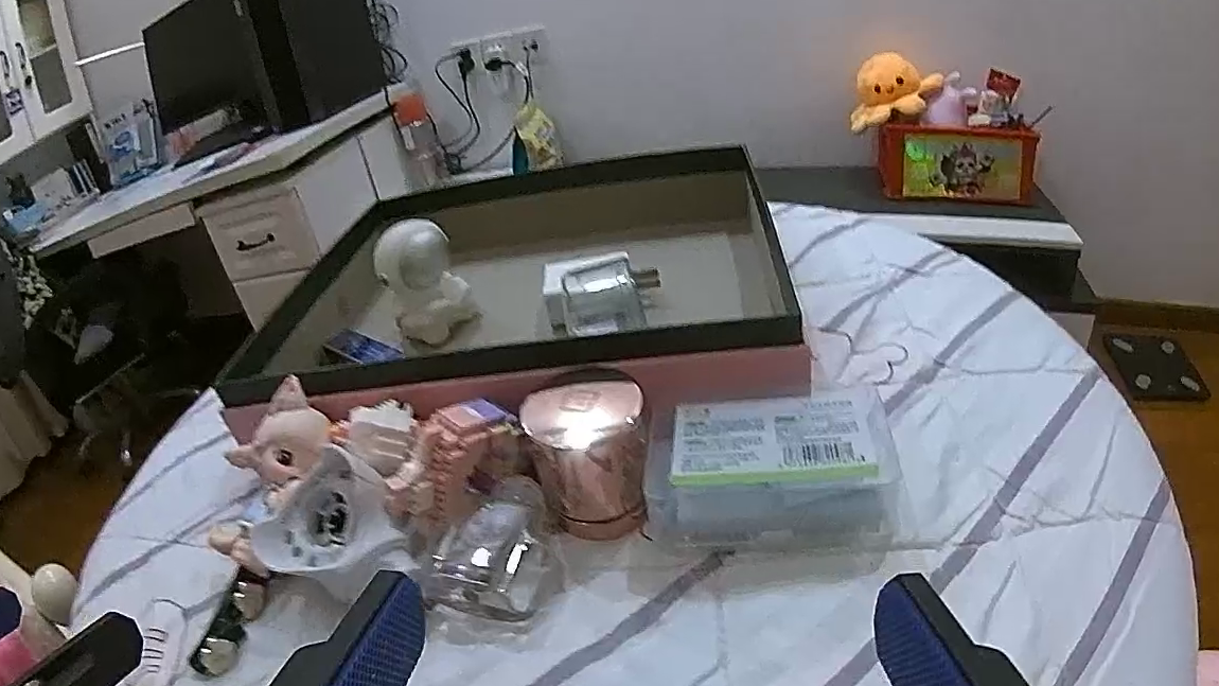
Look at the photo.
Q1. Consider two statements: the orange plush octopus is to the right of the rose-gold cup, and the orange plush octopus is to the left of the rose-gold cup. Which statement holds, the first claim or the second claim?
A1. the first claim

Q2. Coming at the orange plush octopus from the same side as the rose-gold cup: is that the right or left in the camera image?
A2. left

